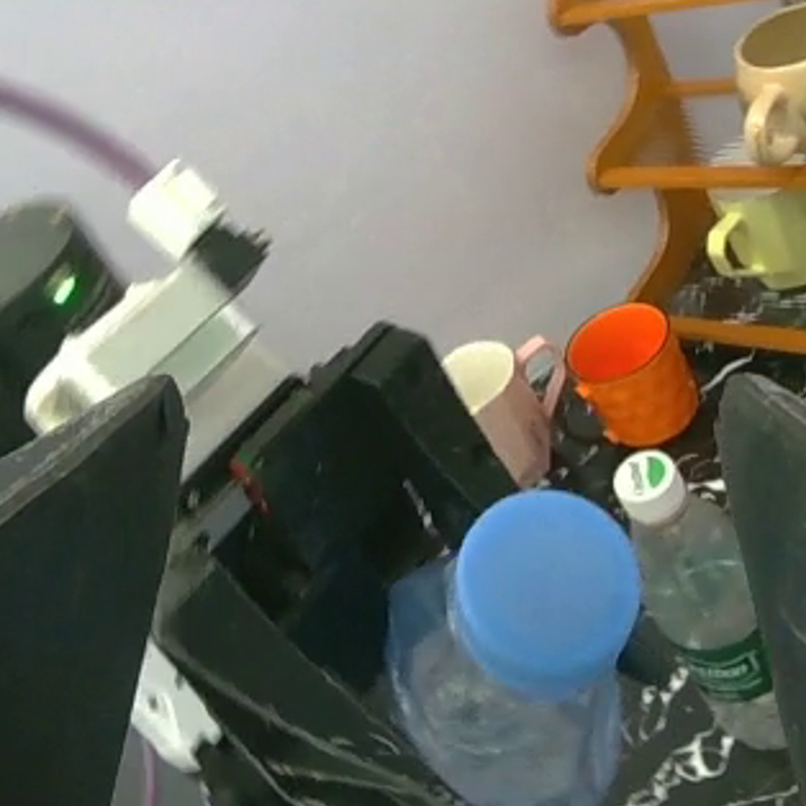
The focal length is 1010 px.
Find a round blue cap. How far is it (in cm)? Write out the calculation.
Pixel: (550, 591)
Edge pixels: (499, 682), (589, 501)
Apparent size = √((589 - 499)² + (682 - 501)²) = 202 px
Physical size ≈ 3.5 cm
Depth = focal length · physical size / apparent size = 1010 · 3.5 / 202 = 17.5 cm
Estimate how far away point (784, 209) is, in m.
0.79
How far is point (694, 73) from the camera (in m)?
0.93
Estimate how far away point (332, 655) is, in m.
0.29
